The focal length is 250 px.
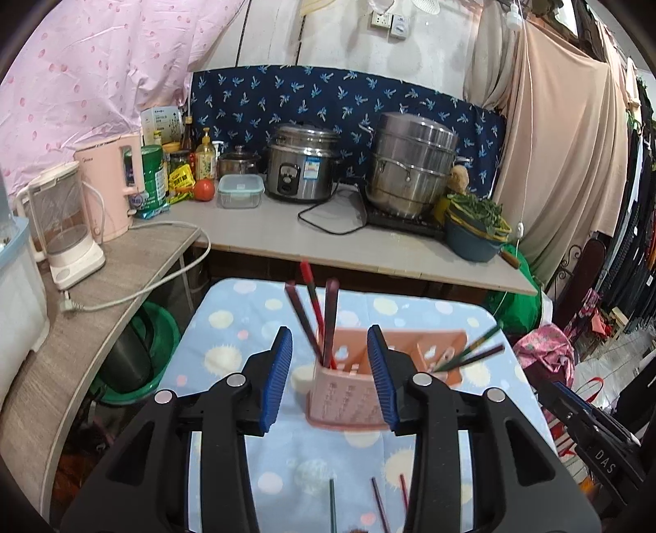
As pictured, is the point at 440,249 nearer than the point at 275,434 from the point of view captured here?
No

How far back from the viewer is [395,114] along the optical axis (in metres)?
0.645

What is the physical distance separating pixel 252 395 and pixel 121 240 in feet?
2.037

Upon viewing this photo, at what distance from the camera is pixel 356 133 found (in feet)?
3.129

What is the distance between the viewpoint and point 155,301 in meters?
0.624

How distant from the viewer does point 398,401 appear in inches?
2.71

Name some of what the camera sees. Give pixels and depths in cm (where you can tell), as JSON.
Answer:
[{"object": "tabletop", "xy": [229, 323], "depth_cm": 42.6}, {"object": "pink kettle", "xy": [112, 189]}, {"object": "steamer pot", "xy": [410, 164], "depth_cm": 66.9}, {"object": "rice cooker", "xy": [301, 164], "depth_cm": 75.0}, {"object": "pink basket", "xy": [348, 404], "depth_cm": 25.1}, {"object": "grey counter", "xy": [287, 229], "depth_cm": 67.7}]

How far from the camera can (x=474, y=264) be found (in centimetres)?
71.1

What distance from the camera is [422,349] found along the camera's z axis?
0.292m

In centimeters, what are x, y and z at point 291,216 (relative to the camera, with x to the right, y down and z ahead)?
(-11.4, -14.9, 75.0)

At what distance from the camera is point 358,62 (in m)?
0.851

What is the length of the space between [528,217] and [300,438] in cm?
129.3

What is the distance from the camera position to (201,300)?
29.70 inches

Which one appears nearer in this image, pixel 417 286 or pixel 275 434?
pixel 275 434

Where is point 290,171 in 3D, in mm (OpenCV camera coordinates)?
(-123, -302, 758)

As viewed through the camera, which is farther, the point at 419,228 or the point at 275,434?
the point at 419,228

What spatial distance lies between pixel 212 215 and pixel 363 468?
71.5cm

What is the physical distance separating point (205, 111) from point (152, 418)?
48.40 inches
